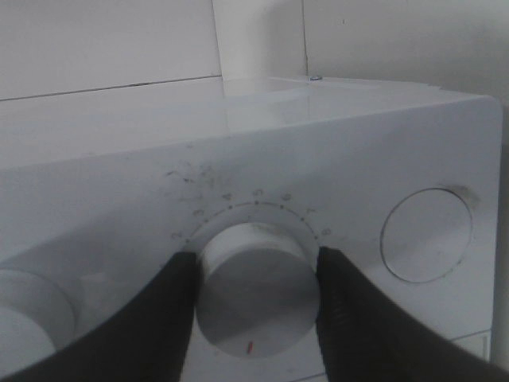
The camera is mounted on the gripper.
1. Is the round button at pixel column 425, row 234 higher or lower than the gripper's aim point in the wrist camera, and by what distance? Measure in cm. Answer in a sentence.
In the gripper's frame, the round button at pixel column 425, row 234 sits relative to its pointing line, up or down, at 0.4 cm up.
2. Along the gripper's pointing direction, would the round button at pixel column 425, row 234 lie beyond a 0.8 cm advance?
Yes
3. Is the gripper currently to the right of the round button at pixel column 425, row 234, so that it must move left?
No
